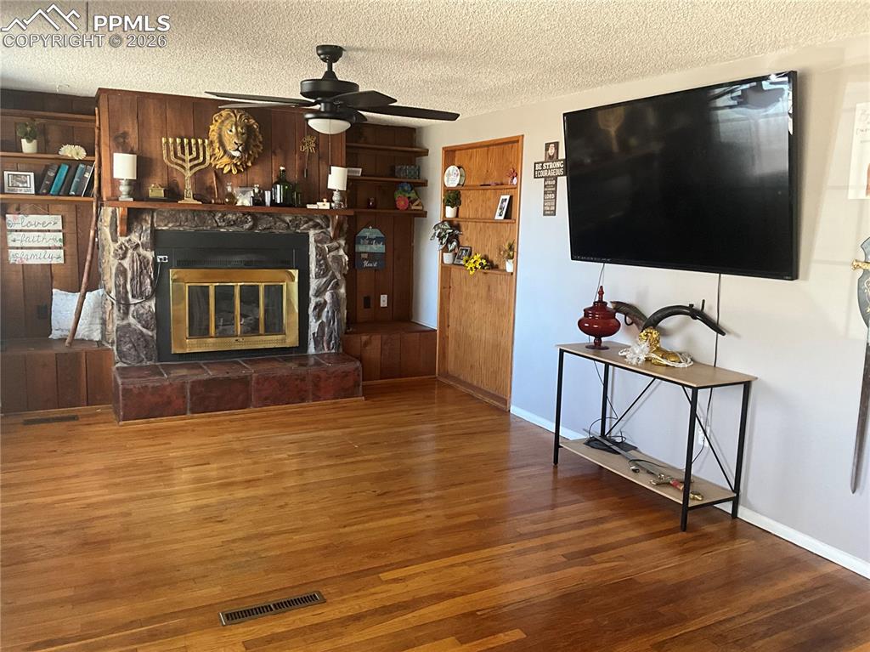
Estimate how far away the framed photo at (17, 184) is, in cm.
558.6
